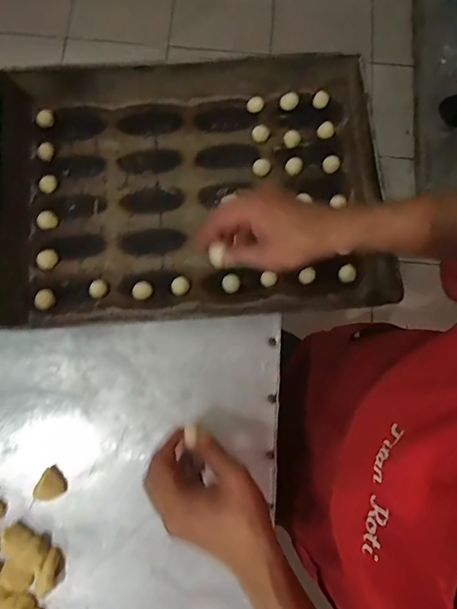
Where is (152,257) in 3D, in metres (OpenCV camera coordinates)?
(-0.105, -0.066, 0.580)

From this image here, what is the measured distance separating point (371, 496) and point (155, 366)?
1.003 ft

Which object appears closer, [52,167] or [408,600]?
[408,600]

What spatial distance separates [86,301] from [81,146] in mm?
236

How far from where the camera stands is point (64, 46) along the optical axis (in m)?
1.510

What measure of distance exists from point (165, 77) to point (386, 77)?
1352 mm

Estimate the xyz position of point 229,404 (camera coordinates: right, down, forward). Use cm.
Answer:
(0.1, 13.1, 56.2)

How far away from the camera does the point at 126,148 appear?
24.04 inches

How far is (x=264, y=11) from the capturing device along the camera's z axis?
1.861 meters

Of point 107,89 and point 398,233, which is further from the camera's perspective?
point 107,89

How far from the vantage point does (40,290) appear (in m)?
0.558

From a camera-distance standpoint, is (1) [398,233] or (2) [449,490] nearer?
(2) [449,490]

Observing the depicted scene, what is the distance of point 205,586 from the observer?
52.3 cm

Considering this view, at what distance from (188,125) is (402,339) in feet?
1.420

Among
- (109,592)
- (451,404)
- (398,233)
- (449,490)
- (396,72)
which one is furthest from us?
(396,72)

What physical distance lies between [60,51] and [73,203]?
1.270 metres

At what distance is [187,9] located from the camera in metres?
1.855

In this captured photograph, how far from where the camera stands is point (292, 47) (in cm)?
198.3

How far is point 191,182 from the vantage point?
60.1cm

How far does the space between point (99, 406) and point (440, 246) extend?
43.8cm

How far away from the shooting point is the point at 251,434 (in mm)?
569

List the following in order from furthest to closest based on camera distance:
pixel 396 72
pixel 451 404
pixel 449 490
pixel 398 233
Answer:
pixel 396 72
pixel 398 233
pixel 451 404
pixel 449 490

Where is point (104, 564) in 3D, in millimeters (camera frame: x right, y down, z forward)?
(-150, 311, 521)
